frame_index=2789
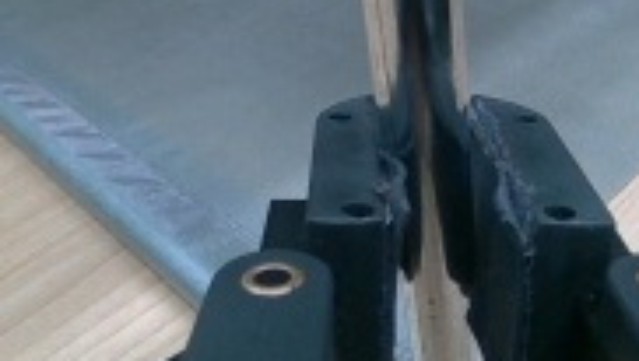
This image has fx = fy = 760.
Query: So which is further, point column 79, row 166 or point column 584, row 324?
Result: point column 79, row 166
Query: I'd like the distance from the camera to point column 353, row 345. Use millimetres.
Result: 80
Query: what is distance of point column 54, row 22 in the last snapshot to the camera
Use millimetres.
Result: 340
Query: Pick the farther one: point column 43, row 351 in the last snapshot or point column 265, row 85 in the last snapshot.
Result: point column 265, row 85 in the last snapshot
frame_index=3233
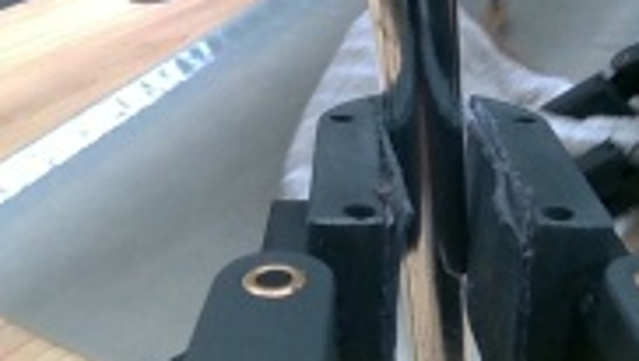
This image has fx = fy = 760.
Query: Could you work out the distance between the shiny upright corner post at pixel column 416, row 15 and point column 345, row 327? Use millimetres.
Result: 36
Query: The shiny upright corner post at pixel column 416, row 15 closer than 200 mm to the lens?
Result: Yes.
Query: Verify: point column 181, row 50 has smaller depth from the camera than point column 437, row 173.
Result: No.
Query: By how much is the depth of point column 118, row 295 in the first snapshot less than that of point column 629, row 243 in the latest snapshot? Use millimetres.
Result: 58
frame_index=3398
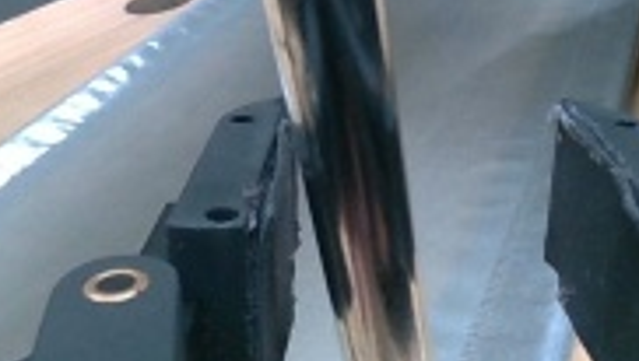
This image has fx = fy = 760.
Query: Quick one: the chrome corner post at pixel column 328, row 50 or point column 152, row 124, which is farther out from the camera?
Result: point column 152, row 124
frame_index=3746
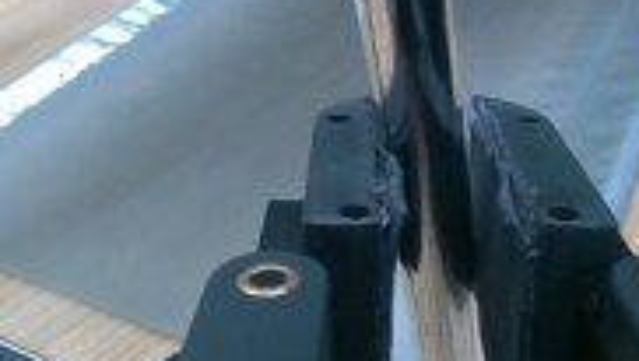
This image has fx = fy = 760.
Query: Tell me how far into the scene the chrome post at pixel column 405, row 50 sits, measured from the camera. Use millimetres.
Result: 84
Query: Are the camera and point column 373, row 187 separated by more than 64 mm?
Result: Yes.
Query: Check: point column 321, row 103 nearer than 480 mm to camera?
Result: Yes.
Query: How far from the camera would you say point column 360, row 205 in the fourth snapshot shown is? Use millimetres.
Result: 80
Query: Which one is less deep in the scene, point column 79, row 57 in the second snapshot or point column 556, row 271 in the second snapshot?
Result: point column 556, row 271 in the second snapshot
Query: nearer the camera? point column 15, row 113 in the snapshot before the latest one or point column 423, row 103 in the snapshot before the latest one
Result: point column 423, row 103 in the snapshot before the latest one
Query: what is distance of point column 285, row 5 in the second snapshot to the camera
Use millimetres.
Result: 508
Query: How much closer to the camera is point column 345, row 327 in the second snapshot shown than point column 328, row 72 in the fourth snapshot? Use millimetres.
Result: 245
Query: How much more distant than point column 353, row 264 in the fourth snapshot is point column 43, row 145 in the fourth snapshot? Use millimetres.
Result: 238
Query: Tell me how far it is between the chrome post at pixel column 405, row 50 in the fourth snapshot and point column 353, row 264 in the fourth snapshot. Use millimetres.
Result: 25
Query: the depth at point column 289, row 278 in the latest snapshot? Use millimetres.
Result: 73
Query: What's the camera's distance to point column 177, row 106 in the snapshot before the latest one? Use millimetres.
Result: 388
